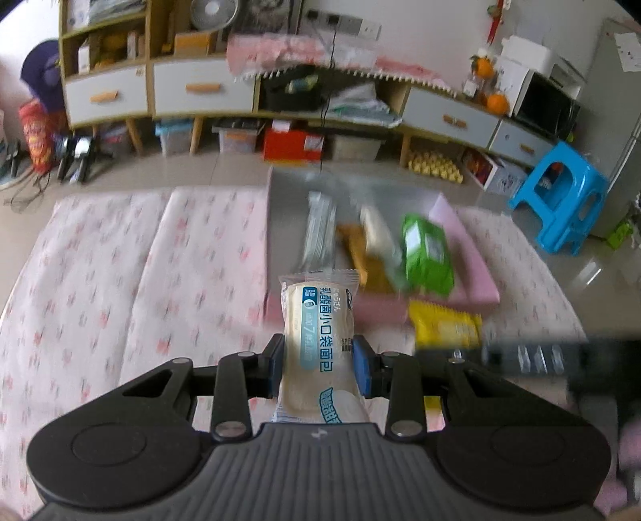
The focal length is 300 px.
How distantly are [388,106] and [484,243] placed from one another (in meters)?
0.88

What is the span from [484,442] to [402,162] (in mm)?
1289

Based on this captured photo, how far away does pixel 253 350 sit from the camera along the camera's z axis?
23.9 centimetres

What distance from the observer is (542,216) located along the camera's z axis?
1.04 metres

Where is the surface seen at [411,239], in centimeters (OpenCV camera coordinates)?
(10.6, -3.7, 32.7)

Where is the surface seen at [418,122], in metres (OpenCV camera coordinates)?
(0.386, -0.579, 1.004)

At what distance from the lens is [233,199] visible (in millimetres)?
365

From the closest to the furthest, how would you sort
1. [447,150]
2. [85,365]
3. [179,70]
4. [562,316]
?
[85,365]
[562,316]
[179,70]
[447,150]

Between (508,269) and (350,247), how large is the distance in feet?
0.84

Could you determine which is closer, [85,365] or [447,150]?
[85,365]

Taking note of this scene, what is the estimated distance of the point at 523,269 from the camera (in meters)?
0.39

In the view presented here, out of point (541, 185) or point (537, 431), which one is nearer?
point (537, 431)

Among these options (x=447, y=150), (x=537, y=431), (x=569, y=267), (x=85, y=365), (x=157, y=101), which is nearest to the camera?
(x=537, y=431)

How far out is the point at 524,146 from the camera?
3.573ft

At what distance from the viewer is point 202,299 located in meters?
0.26

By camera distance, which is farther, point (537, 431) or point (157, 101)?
point (157, 101)

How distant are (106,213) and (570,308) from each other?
2.239 ft

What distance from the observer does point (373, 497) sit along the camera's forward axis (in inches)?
1.58

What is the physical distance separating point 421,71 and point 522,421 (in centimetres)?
120.5

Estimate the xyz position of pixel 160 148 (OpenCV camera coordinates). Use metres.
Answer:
(-0.639, -0.501, 1.009)

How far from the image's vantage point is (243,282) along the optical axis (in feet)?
0.93

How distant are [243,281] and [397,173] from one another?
3.422 ft

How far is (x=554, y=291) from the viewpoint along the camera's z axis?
359 mm
